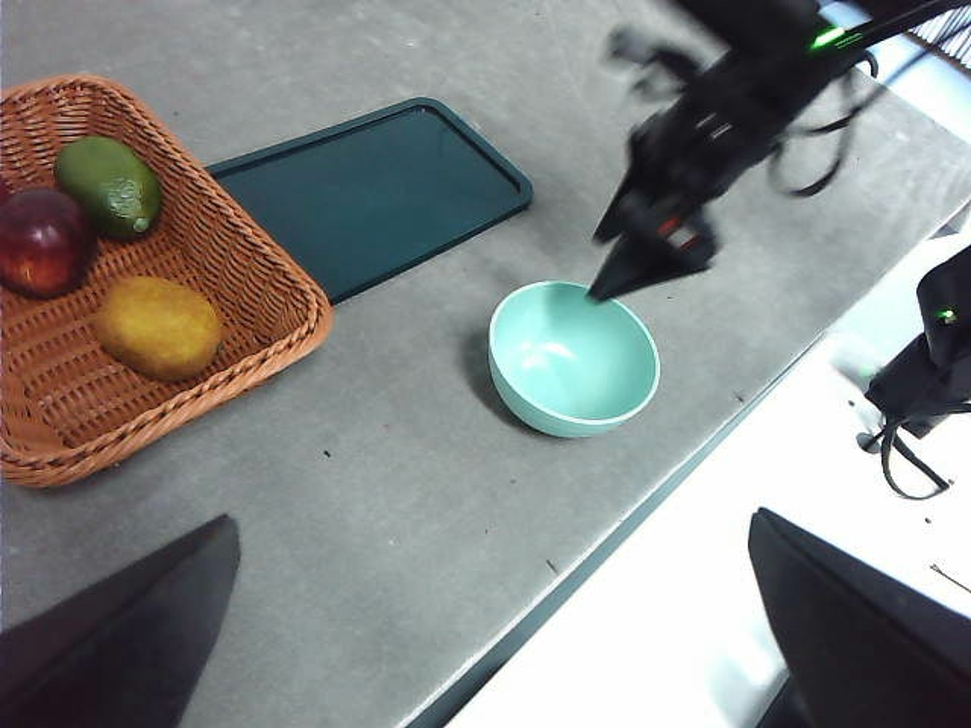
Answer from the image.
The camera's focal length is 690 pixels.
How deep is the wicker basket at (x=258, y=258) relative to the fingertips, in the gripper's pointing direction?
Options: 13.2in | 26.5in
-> 13.2in
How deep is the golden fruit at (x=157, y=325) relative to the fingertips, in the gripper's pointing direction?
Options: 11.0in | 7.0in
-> 11.0in
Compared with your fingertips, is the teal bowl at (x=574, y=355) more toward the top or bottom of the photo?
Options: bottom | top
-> top
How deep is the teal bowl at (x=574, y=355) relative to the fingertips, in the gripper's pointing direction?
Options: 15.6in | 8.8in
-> 15.6in
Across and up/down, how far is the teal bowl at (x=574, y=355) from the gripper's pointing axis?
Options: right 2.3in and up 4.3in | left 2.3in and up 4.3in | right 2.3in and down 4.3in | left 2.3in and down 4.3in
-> right 2.3in and down 4.3in
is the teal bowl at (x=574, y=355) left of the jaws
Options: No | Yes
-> No
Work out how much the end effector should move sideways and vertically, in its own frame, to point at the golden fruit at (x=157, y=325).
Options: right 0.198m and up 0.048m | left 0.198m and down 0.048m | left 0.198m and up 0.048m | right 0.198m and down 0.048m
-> left 0.198m and down 0.048m
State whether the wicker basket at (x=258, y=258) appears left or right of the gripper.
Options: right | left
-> left
